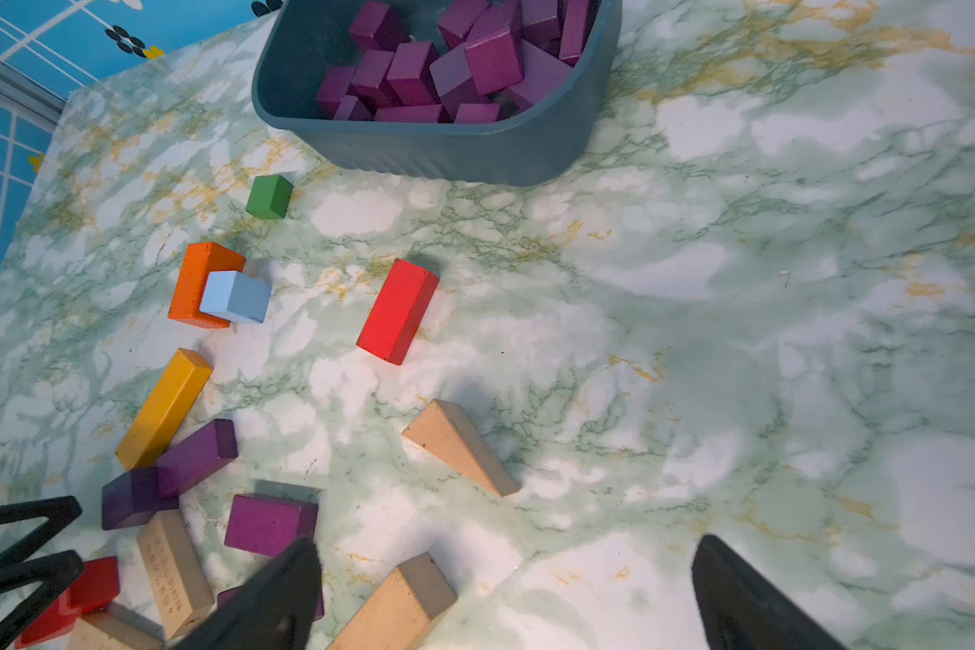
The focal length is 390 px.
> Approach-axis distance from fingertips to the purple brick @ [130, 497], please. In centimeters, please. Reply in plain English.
Projected onto the approach axis, the distance from the fingertips to the purple brick @ [130, 497] comes to 12.6 cm.
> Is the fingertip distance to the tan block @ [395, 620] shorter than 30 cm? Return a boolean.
true
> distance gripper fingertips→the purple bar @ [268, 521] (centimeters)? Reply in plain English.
The purple bar @ [268, 521] is located 20.5 cm from the end effector's fingertips.
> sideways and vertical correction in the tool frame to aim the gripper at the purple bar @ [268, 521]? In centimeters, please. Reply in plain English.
To center the purple bar @ [268, 521] on the tool axis, the gripper moves 14.0 cm to the left and 11.1 cm down.
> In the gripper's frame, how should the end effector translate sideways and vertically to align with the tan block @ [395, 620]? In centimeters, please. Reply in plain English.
The sideways and vertical offset from the gripper's axis to the tan block @ [395, 620] is 4.8 cm to the left and 10.4 cm down.
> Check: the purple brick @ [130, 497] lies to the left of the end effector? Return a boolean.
true
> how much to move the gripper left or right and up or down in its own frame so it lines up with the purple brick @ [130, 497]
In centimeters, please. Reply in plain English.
Aligning the claw with the purple brick @ [130, 497] in the end effector's frame takes 25.2 cm to the left and 12.1 cm down.
